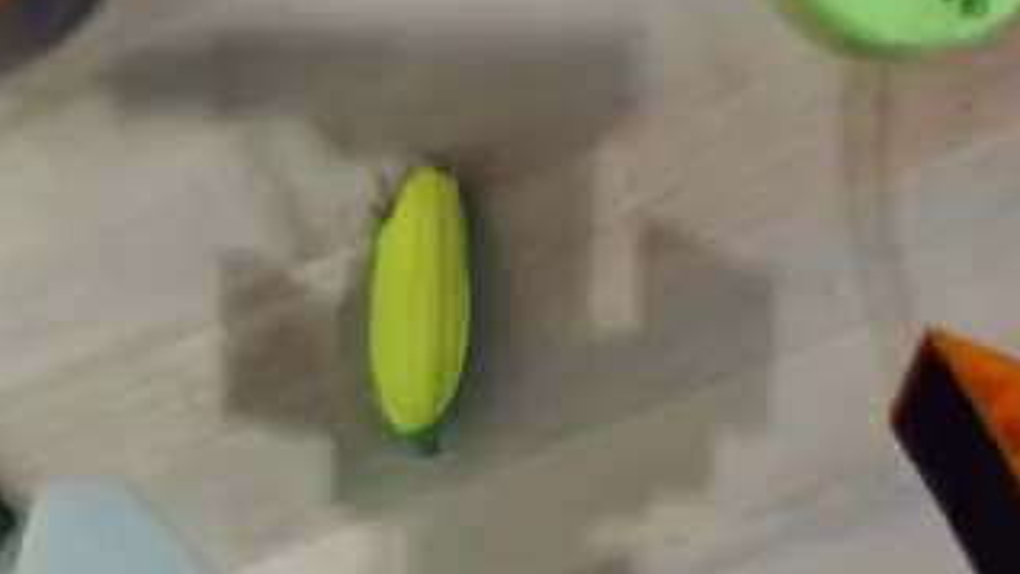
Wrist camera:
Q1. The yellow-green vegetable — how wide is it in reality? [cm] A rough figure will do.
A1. 3 centimeters

